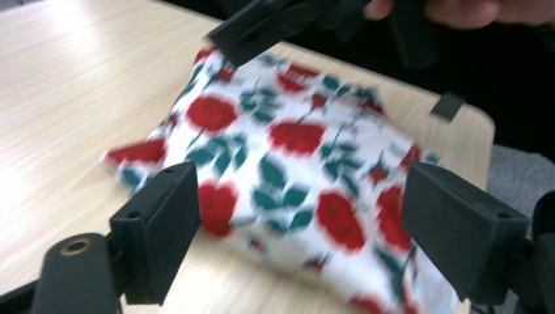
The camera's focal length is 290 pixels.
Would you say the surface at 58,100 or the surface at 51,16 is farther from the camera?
the surface at 51,16
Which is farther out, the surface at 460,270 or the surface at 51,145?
the surface at 51,145
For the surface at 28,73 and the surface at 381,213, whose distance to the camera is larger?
the surface at 28,73
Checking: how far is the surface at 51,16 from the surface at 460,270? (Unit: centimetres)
50.9 cm
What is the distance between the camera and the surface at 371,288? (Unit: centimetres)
14.9 cm
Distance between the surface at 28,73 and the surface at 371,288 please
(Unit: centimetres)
36.8 cm
